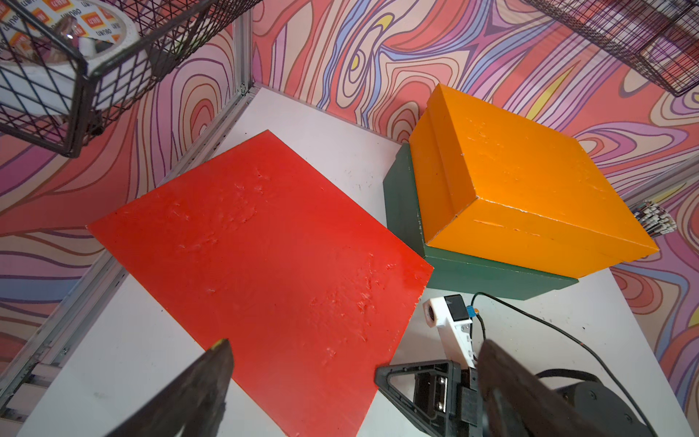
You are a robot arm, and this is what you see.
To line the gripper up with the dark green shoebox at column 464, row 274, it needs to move 7.9 inches right.
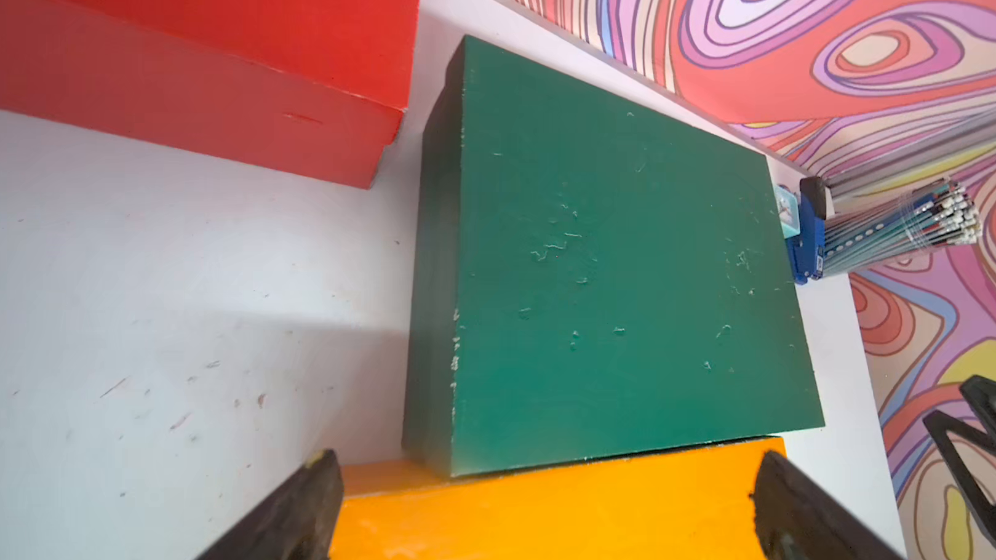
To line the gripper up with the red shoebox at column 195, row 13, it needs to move 6.4 inches left.
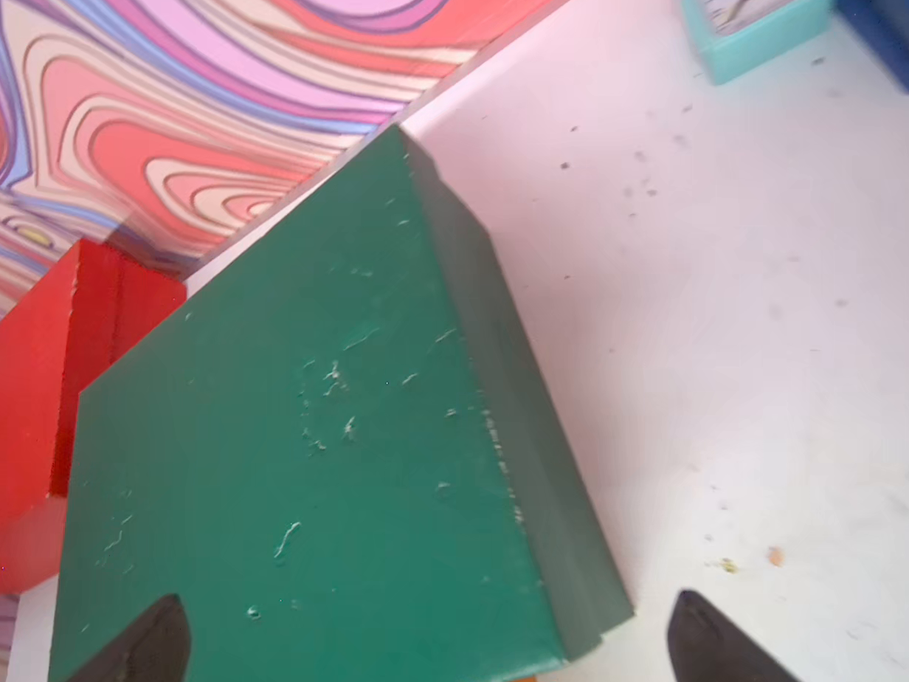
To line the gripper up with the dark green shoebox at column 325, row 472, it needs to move 2.0 inches left.
